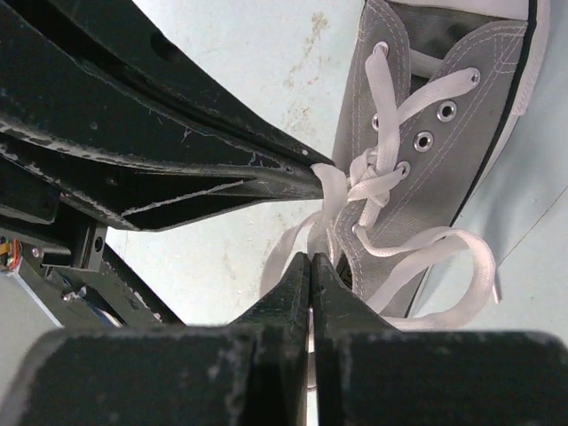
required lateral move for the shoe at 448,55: Right.
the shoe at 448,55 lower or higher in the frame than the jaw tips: Higher.
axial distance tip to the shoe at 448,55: 7.5 cm.
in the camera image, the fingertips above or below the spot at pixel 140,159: Below.
